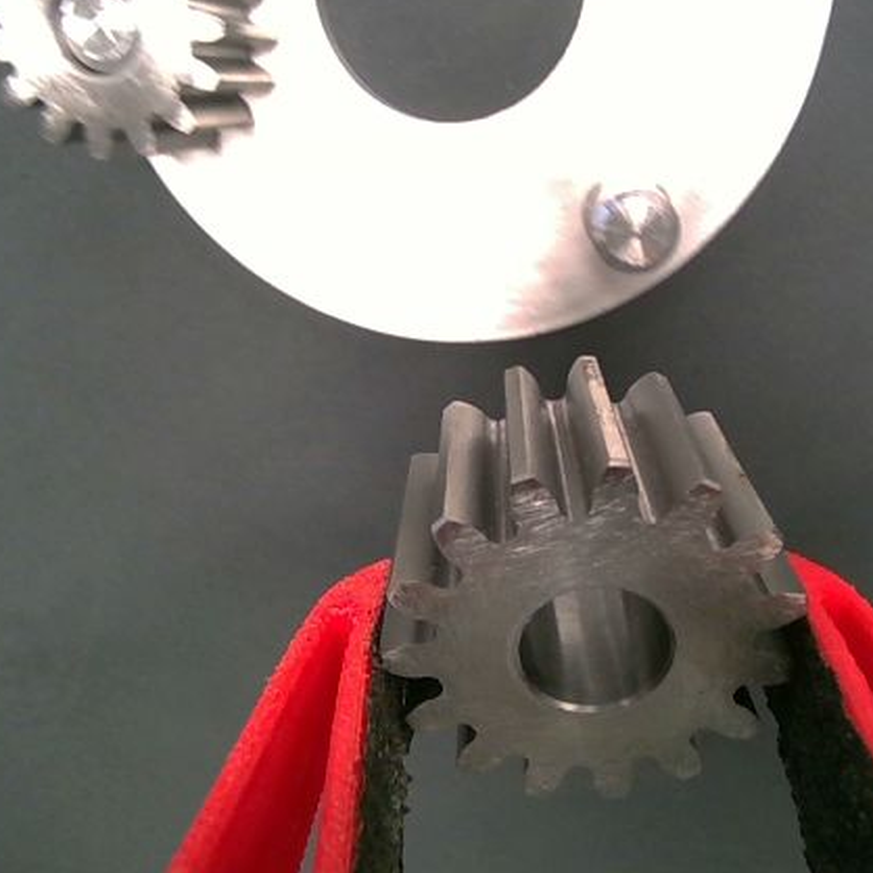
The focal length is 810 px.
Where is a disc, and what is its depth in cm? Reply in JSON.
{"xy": [418, 228], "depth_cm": 15.8}
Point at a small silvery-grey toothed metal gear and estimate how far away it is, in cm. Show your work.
Pixel: (592, 583)
Edges: (398, 545), (799, 618)
Size in the image = sqrt((799 - 398)^2 + (618 - 545)^2) = 408 px
Real size ≈ 4.0 cm
Distance from the camera = focal length * real size / size in the image = 810 * 4.0 / 408 = 7.9 cm
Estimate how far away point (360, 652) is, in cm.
7.6
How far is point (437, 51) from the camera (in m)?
0.151
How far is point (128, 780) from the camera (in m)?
0.224
